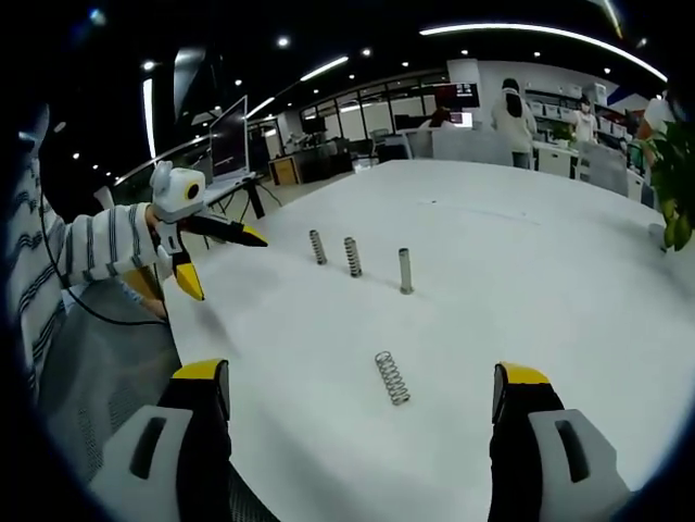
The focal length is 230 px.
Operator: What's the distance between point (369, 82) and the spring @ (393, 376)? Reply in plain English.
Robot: Close to 6.343m.
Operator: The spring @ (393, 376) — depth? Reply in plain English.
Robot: About 0.188m.
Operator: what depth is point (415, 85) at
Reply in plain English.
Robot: It's 4.292m away.
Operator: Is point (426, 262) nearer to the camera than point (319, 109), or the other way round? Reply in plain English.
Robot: Pretty sure it's point (426, 262).
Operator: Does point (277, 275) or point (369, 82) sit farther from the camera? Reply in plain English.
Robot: Point (369, 82), by depth.
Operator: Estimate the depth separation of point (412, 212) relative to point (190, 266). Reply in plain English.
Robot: Point (412, 212) is 0.273m farther back.
